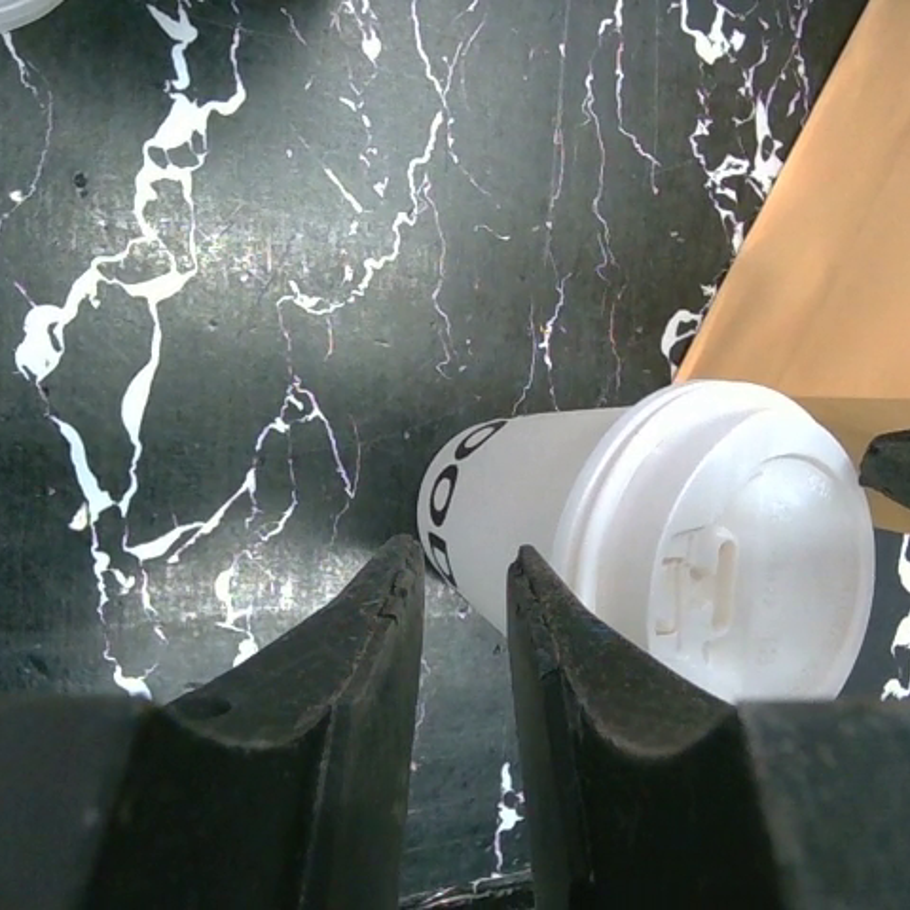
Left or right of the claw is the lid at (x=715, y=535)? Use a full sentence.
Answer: In this image, the lid at (x=715, y=535) sits on the gripper's right.
